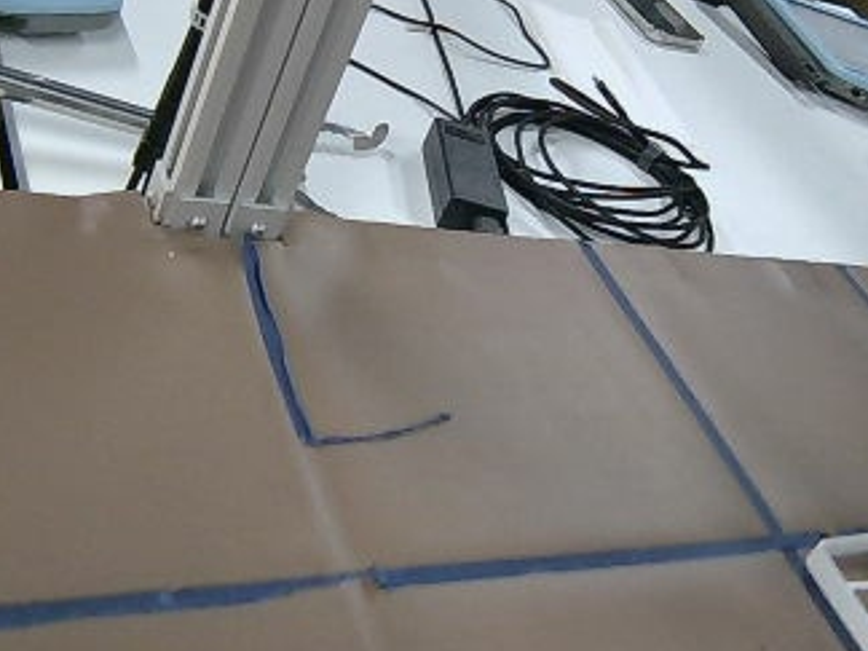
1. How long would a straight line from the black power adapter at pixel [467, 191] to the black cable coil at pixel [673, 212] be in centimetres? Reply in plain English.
The vector from the black power adapter at pixel [467, 191] to the black cable coil at pixel [673, 212] has a length of 21.6cm.
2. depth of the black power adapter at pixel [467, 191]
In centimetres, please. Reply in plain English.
From where the picture was taken, the black power adapter at pixel [467, 191] is about 87.1cm away.
